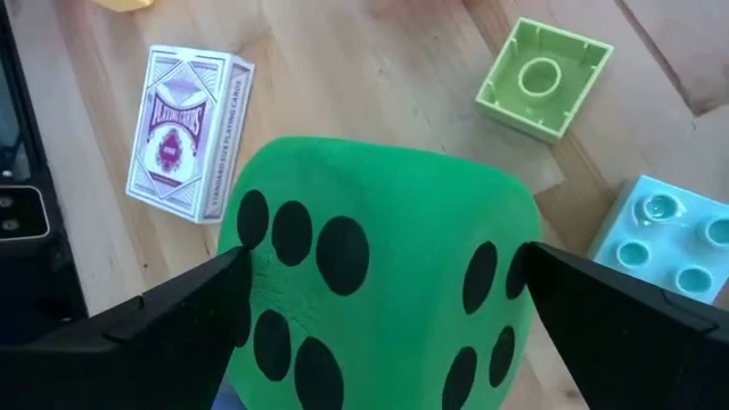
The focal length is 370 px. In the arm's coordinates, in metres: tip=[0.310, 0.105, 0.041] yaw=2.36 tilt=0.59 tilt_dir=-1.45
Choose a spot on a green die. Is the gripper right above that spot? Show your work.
Green die: at (383, 228)
Where the gripper would land: (398, 265)
Offset right in the image ~ 0.009 m (measured parallel to the ground, though from here the point appears left of the landing spot)
Offset up in the image ~ 0.013 m
Image right, in the arm's axes = (cos(yaw), sin(yaw)) = (cos(2.36), sin(2.36)) = (-0.710, 0.704)
Image up, in the arm's axes = (-sin(yaw), cos(yaw)) = (-0.704, -0.710)
Move = offset right * image right + offset up * image up = 0.009 * (-0.710, 0.704) + 0.013 * (-0.704, -0.710) = (-0.016, -0.003) m
Goal = tip + move = (0.310, 0.105) + (-0.016, -0.003) = (0.294, 0.102) m
Length of the move = sqrt((-0.016)**2 + (-0.003)**2) = 0.016 m
Lined up (within 0.02 m)? 0.016 < 0.02, so yes
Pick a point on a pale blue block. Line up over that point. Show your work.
Pale blue block: at (662, 239)
Where the gripper would land: (398, 265)
Offset right in the image ~ 0.071 m
Offset up in the image ~ 0.007 m
Image right, in the arm's axes = (cos(yaw), sin(yaw)) = (cos(2.36), sin(2.36)) = (-0.710, 0.704)
Image up, in the arm's axes = (-sin(yaw), cos(yaw)) = (-0.704, -0.710)
Move = offset right * image right + offset up * image up = 0.071 * (-0.710, 0.704) + 0.007 * (-0.704, -0.710) = (-0.055, 0.045) m
Goal = tip + move = (0.310, 0.105) + (-0.055, 0.045) = (0.255, 0.150) m
Length of the move = sqrt((-0.055)**2 + 0.045**2) = 0.071 m
Already lined up (within 0.02 m)? 0.071 >= 0.02, so no
